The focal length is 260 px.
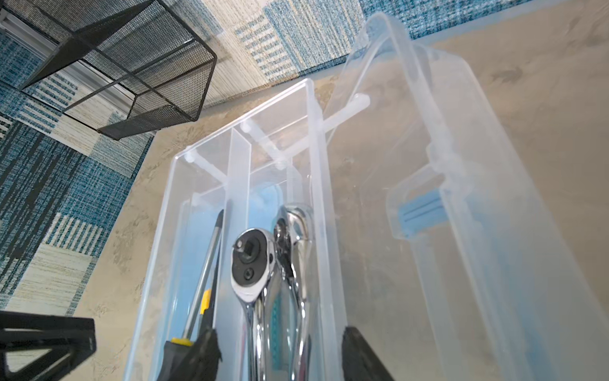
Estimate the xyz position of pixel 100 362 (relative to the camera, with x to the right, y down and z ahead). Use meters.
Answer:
(-0.347, 0.273, 0.411)

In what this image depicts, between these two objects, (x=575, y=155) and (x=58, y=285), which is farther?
(x=58, y=285)

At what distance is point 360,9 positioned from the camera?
0.36 meters

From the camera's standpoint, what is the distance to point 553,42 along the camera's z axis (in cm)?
26.1

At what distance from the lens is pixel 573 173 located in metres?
0.21

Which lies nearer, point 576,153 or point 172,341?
point 172,341

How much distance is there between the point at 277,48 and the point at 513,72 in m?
0.32

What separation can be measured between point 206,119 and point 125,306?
374 mm

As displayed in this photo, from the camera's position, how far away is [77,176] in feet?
1.96

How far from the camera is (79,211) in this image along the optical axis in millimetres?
600

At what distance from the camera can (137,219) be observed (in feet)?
1.80

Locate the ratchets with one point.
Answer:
(253, 264)

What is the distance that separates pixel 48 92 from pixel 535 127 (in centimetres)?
85.4

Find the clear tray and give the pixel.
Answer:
(184,155)

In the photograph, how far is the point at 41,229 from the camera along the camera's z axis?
54.1 cm

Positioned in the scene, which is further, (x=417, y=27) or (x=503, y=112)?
(x=417, y=27)

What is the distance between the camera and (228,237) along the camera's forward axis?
0.15 metres

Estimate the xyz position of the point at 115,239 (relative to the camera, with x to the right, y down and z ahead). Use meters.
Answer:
(-0.435, 0.105, 0.566)

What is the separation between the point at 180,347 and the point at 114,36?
0.60 meters
